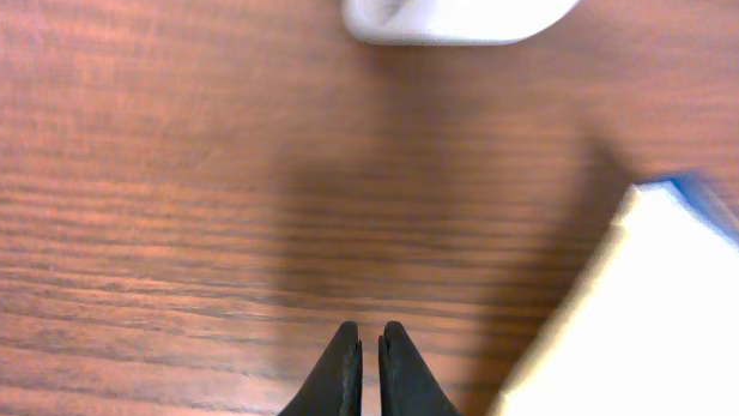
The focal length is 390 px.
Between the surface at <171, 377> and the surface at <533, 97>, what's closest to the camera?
The surface at <171, 377>
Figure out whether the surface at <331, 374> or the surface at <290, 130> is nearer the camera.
The surface at <331, 374>
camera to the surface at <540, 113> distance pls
172 mm
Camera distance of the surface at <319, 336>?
149 mm
